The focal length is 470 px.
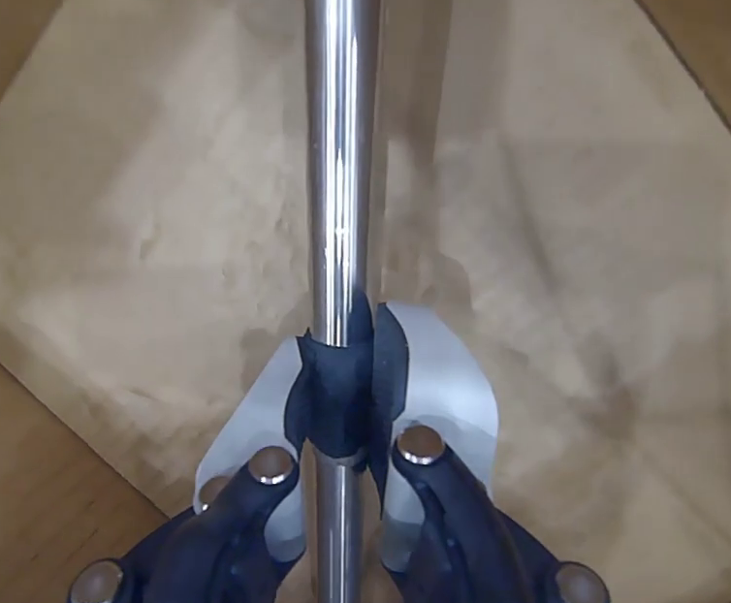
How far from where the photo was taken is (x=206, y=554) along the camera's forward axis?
6.9cm

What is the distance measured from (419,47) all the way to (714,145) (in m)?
0.088

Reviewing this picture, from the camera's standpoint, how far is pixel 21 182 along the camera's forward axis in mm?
155

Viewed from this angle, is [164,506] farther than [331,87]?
Yes

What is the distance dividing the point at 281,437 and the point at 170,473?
105 millimetres

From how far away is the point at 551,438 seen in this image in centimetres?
15.7

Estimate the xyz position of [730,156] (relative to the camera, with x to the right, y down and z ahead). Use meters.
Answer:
(0.104, -0.041, 0.130)

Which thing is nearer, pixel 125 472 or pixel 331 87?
pixel 331 87

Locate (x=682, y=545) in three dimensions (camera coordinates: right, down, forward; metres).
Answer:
(0.112, 0.087, 0.161)

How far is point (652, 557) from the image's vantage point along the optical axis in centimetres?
16.4

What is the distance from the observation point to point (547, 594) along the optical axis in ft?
0.219

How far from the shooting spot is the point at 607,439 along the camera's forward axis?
0.508 ft

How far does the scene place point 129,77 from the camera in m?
0.143

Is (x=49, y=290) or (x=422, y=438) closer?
(x=422, y=438)

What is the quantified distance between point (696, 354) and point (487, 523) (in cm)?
11.2

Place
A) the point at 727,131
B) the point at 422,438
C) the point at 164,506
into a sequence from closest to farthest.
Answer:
the point at 422,438 → the point at 727,131 → the point at 164,506

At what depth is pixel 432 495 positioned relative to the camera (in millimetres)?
79

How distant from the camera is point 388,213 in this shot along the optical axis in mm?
146

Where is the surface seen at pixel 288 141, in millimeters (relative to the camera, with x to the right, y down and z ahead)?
(-24, -48, 143)

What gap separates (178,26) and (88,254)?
0.079 meters

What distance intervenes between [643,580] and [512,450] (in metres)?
0.072

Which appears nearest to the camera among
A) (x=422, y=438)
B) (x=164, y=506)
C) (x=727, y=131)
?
(x=422, y=438)

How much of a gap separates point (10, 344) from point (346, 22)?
168 millimetres
